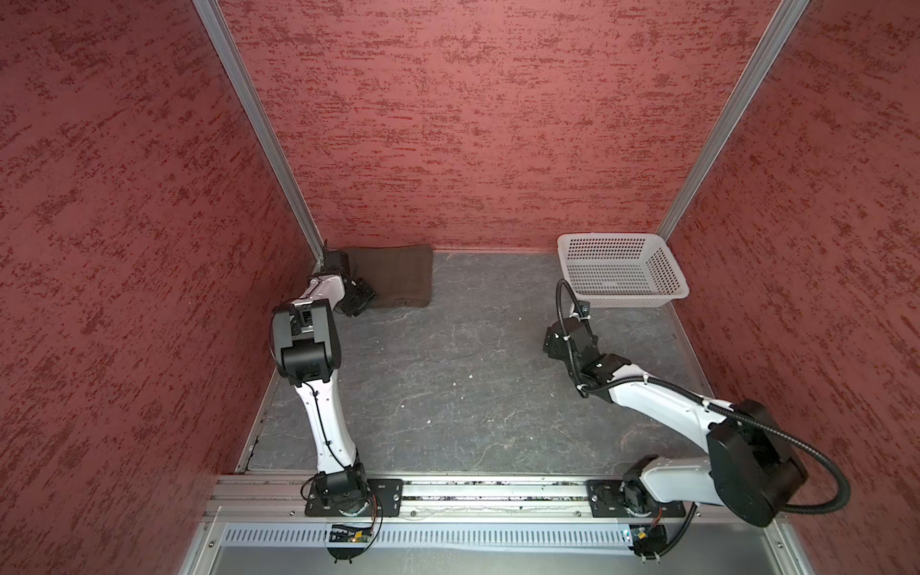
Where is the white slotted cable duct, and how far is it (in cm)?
(435, 535), 71.5 cm
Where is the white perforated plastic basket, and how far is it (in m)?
(632, 270), 1.179 m
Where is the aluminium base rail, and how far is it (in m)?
(434, 504), 0.749 m
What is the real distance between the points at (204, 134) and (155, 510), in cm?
72.8
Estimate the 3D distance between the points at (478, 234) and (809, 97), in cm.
86.1
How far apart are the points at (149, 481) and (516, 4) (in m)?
1.137
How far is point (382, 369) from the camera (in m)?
0.955
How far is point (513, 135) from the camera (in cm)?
93.1
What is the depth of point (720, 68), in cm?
81.9
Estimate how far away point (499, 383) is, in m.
0.930
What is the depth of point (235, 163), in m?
0.826
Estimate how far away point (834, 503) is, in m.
0.401
